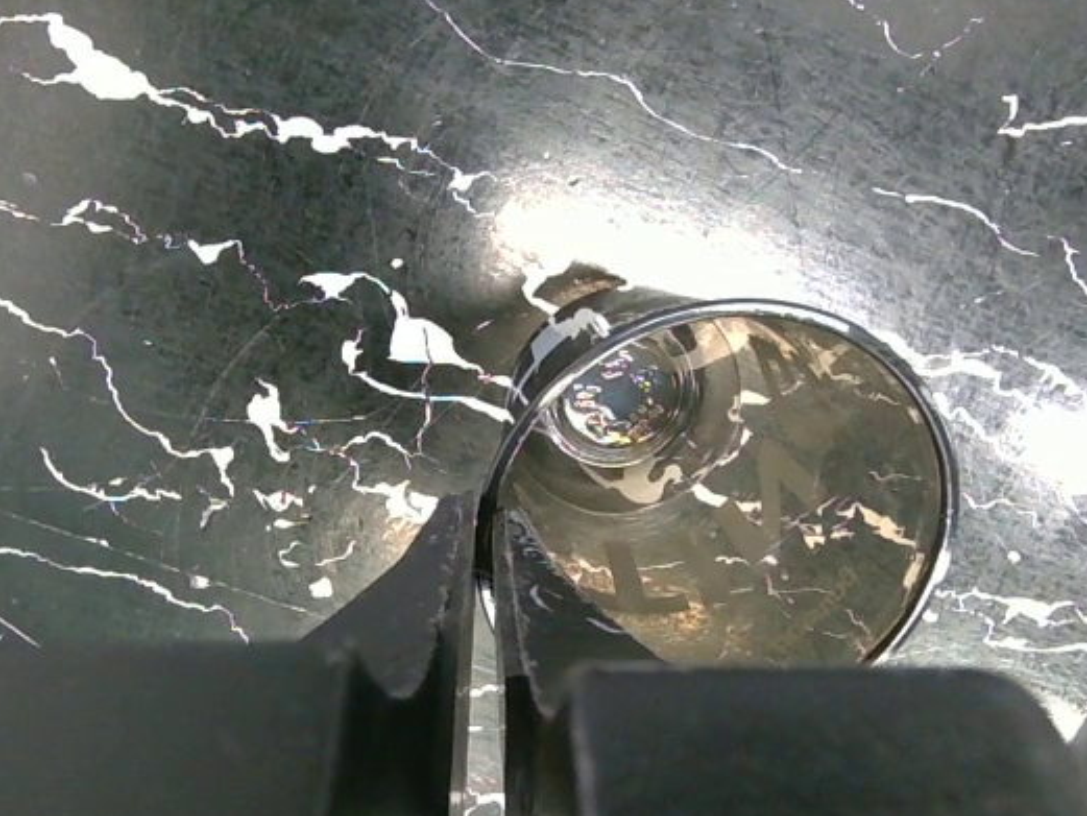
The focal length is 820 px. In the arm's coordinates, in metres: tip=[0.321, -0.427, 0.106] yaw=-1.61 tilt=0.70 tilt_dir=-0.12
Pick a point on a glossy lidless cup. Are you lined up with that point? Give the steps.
Glossy lidless cup: pixel (731, 470)
Spot straight below the gripper: (489, 522)
Error right in the image ≈ 0.072 m
Error up in the image ≈ -0.008 m, ignoring height (the point only appears above the landing spot because of the viewpoint)
Image right, in the arm's axes = (cos(yaw), sin(yaw)) = (cos(-1.61), sin(-1.61)) = (-0.039, -0.999)
Image up, in the arm's axes = (-sin(yaw), cos(yaw)) = (0.999, -0.039)
Move = error right × image right + error up × image up = 0.072 × (-0.039, -0.999) + (-0.008) × (0.999, -0.039) = (-0.011, -0.072) m
Goal = tip + move = (0.321, -0.427) + (-0.011, -0.072) = (0.310, -0.499) m
Length of the move = √((-0.011)² + (-0.072)²) = 0.073 m
Lined up (within 0.02 m)? 0.073 ≥ 0.02, so no
